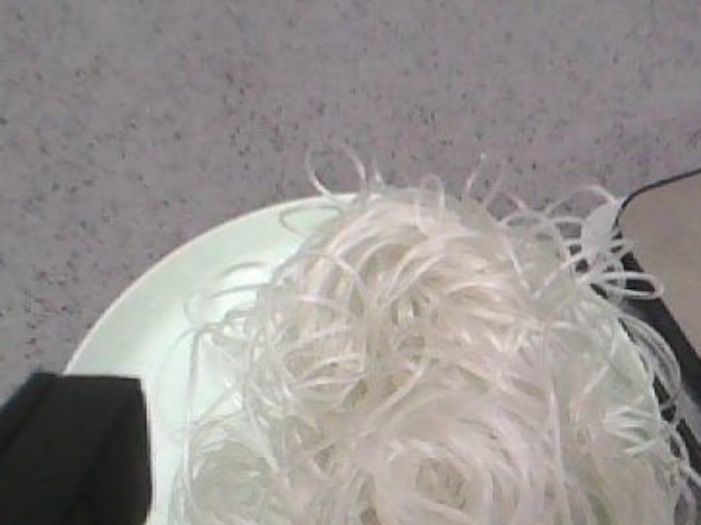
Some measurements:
> What distance is pixel (645, 448) from the camera at (mm)?
260 mm
> Which one is deeper in the image, pixel (348, 437) or pixel (694, 327)?
pixel (694, 327)
> Does pixel (472, 192) or pixel (618, 332) sit farther from the camera?
pixel (472, 192)
> Does the camera see pixel (408, 2) from a shorter distance than pixel (435, 369)?
no
> Taking depth into account, what's the distance between pixel (645, 448) and pixel (408, 2) (mm)?
248 mm
